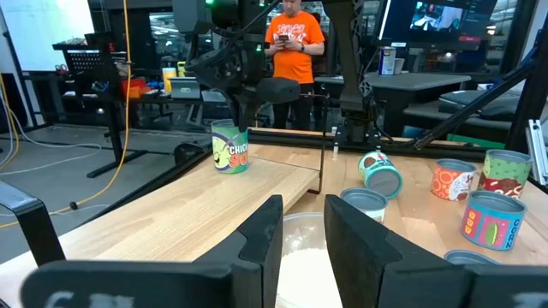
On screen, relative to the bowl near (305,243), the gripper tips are higher.
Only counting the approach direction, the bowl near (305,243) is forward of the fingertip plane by 20.5cm.
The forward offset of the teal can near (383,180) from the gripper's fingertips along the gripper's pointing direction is 34.3cm.
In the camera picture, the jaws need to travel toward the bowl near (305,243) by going down.
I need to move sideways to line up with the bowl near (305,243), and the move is 2.6cm to the right.
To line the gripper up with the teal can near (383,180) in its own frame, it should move 17.4cm to the right and 14.7cm down.
